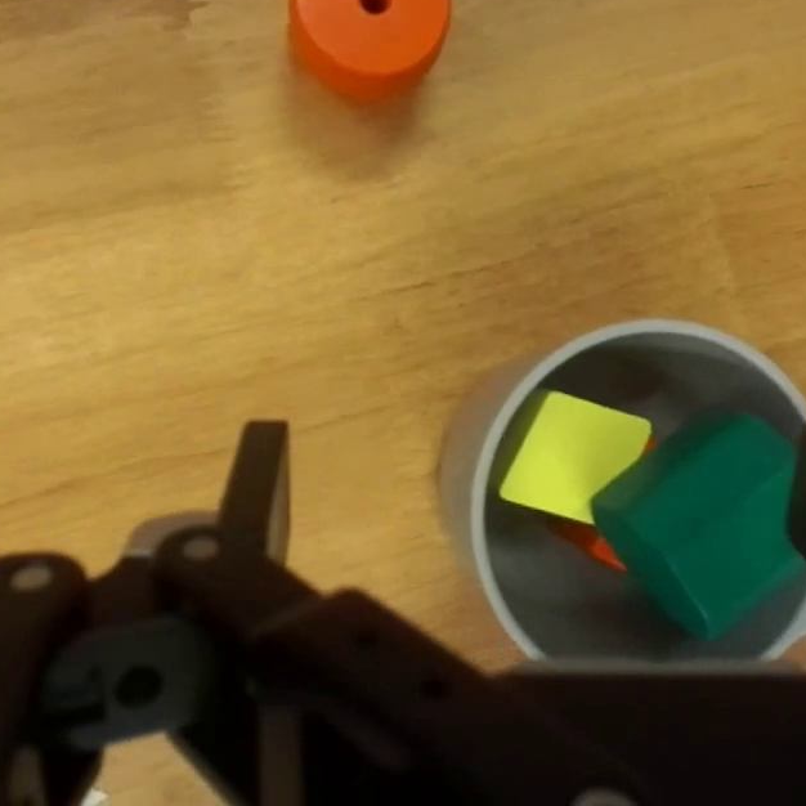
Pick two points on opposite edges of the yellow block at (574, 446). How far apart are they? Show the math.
Physical size ~ 2.9 cm
Endpoints: (555, 513), (587, 401)
Size in pixels = sqrt((587 - 555)**2 + (513 - 401)**2) = 116 px
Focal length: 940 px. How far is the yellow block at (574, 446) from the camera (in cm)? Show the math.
Depth = focal length * physical size / size in pixels = 940 * 2.9 / 116 = 23.5 cm
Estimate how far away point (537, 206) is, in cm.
26.6
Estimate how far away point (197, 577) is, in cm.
10.9
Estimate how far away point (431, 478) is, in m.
0.262
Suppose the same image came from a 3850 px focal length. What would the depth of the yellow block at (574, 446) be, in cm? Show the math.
Depth = focal length * physical size / size in pixels = 3850 * 2.9 / 116 = 96.2 cm
